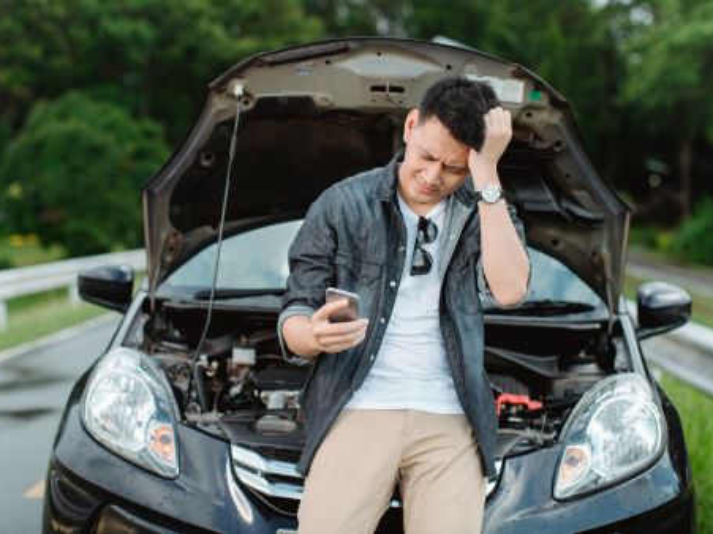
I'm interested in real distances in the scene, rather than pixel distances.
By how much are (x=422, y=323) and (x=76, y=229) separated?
19453mm

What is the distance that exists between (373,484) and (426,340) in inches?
15.8

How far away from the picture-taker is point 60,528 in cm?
280

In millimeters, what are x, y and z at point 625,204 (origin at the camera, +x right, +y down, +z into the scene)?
(1071, -249, 3610)

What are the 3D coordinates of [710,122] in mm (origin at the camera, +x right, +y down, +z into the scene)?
(13905, -5680, 35581)

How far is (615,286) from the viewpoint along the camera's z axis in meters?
3.81

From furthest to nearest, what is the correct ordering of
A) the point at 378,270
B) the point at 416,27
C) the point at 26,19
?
the point at 416,27 > the point at 26,19 > the point at 378,270

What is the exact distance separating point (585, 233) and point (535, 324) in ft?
1.53

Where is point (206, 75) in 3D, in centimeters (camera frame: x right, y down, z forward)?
(-667, -853, 4026)

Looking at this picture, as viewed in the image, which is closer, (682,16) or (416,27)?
(682,16)

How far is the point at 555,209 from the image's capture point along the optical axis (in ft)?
12.7

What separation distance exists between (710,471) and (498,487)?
8.07ft

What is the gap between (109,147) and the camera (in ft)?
71.7

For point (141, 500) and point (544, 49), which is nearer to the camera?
point (141, 500)

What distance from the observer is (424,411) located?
2414 mm

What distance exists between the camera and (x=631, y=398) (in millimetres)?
3054

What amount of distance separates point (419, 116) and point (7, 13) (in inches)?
1465

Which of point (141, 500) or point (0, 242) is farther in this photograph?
point (0, 242)

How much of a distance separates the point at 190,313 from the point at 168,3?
3561cm

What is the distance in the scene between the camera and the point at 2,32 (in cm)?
3542

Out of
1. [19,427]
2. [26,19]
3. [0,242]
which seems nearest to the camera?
[19,427]

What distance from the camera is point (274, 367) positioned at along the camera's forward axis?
4039 mm

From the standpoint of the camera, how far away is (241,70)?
3.33m
